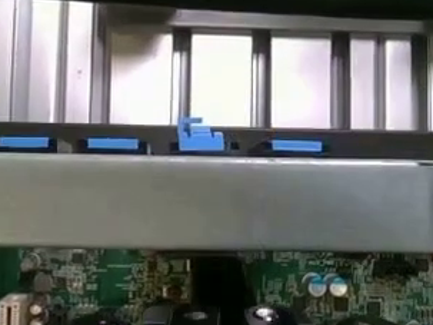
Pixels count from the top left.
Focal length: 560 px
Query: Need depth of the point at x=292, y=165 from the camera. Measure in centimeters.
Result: approximately 10.4 cm
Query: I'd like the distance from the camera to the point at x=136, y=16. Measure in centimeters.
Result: approximately 26.7 cm
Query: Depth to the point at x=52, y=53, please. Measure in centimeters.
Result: approximately 26.7 cm
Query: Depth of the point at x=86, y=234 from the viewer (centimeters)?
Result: approximately 10.0 cm
